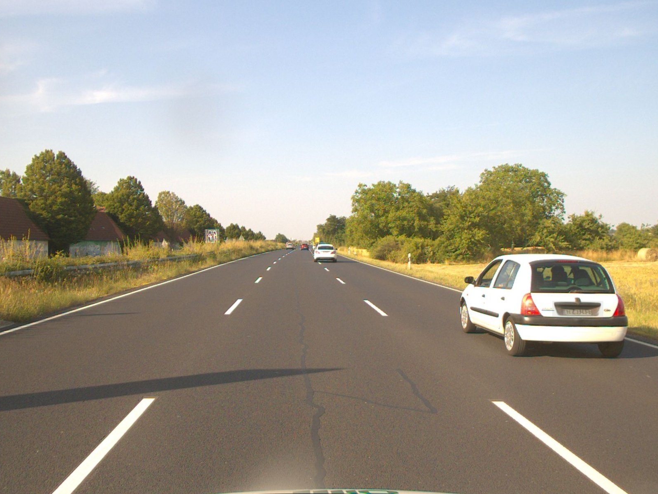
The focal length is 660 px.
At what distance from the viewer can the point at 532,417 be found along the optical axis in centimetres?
610

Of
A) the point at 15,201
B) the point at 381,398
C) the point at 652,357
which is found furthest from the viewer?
the point at 15,201

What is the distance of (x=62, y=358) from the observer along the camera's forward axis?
886cm

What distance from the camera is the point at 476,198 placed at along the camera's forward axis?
70.1 meters

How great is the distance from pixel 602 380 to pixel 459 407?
250cm

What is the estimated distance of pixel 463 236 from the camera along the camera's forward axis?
65.5m

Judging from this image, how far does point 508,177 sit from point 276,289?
63.2 m

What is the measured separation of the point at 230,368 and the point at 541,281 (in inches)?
165

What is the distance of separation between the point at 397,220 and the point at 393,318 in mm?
63626

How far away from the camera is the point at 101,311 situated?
1527cm

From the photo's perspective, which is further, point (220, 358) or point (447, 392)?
point (220, 358)

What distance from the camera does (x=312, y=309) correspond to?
15816mm

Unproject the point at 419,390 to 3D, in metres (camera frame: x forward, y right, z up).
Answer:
(7.11, 0.96, -1.45)

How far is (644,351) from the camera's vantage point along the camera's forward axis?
10.1 metres

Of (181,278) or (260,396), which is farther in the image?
(181,278)

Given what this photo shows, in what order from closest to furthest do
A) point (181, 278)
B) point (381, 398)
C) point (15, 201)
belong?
1. point (381, 398)
2. point (181, 278)
3. point (15, 201)

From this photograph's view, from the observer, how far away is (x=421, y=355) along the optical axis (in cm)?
936

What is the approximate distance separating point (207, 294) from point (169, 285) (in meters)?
4.50

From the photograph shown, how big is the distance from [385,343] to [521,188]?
6451 cm

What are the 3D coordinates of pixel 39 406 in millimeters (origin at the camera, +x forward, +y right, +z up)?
(6256, -2756, -1449)

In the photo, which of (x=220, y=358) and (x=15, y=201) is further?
(x=15, y=201)

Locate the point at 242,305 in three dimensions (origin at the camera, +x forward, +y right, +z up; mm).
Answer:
(16703, -2183, -1402)

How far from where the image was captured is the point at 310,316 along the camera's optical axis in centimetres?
1432
